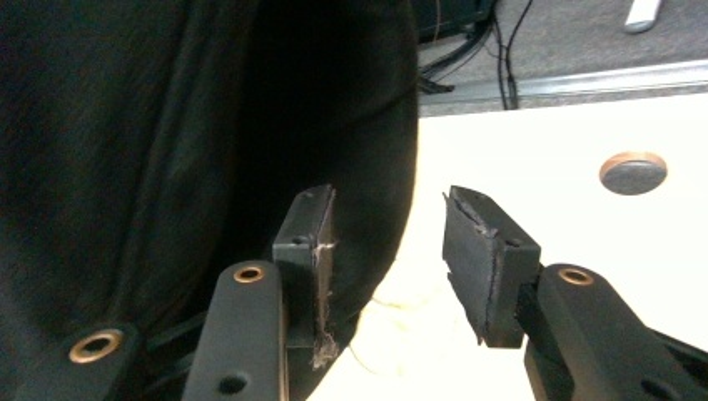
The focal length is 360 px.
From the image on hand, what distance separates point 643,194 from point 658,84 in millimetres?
958

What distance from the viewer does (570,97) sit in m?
1.145

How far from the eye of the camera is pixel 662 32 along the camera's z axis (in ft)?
3.469

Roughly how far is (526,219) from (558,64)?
1127 mm

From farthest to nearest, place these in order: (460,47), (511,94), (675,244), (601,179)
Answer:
(460,47) > (511,94) > (601,179) > (675,244)

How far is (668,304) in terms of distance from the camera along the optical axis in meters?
0.262

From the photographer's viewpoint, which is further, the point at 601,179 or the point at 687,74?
the point at 687,74

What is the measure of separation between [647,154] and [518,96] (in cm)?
105.2

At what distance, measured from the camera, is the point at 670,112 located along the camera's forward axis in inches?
13.04

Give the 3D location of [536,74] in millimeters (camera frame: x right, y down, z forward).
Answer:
(645, -442, 1270)

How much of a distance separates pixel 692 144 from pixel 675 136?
0.59 inches

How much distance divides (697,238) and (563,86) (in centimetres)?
108.1

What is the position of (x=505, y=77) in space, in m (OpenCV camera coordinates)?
(0.570, -0.460, 1.358)

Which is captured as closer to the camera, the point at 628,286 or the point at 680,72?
the point at 628,286

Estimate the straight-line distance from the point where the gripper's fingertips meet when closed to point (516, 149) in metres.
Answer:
0.359

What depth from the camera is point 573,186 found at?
35.3 cm

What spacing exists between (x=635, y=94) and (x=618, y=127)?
887mm

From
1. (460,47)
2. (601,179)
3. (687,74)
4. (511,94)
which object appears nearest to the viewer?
(601,179)

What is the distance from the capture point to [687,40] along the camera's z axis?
1001 millimetres

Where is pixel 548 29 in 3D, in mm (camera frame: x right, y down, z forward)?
(729, -638, 1345)

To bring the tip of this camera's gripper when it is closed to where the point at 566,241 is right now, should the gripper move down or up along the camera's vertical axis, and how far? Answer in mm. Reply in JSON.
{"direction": "down", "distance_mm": 31}

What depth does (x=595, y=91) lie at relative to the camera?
1103 millimetres

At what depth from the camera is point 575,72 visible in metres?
1.178

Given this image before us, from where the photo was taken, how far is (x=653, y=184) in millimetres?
311

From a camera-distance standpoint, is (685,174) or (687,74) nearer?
(685,174)

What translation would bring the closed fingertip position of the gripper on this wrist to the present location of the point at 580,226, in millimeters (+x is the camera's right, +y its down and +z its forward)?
(199, 18, 218)
